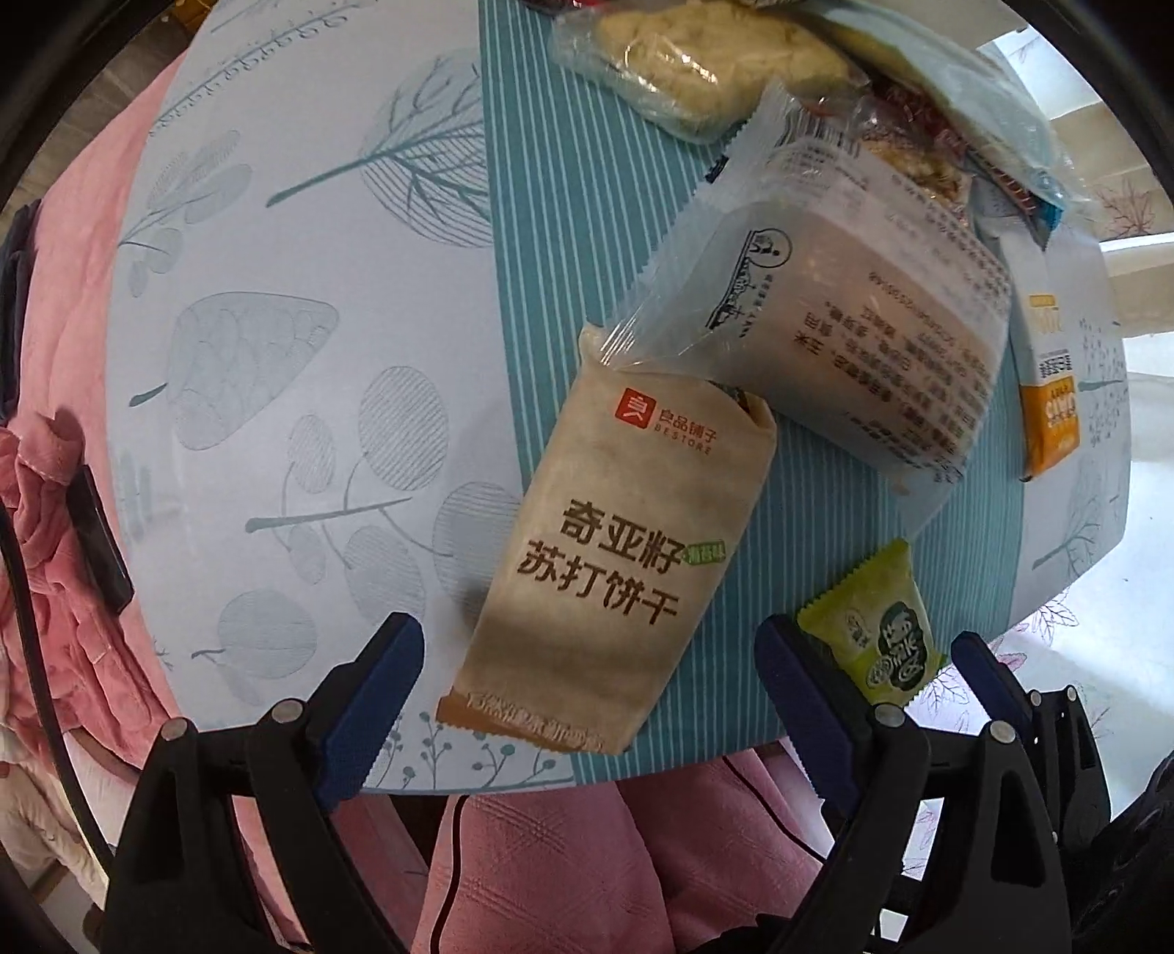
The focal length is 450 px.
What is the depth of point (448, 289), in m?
0.119
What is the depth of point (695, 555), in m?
0.119
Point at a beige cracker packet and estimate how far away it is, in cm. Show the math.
Location: (616, 557)
Opposite edges: (512, 524), (710, 601)
Apparent span = √((710 − 512)² + (601 − 524)²) = 212 px
Physical span ≈ 5.9 cm
Distance = focal length × physical span ÷ apparent span = 450 × 5.9 ÷ 212 = 12.5 cm
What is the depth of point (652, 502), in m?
0.117
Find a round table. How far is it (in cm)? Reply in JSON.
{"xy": [293, 366], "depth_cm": 12.0}
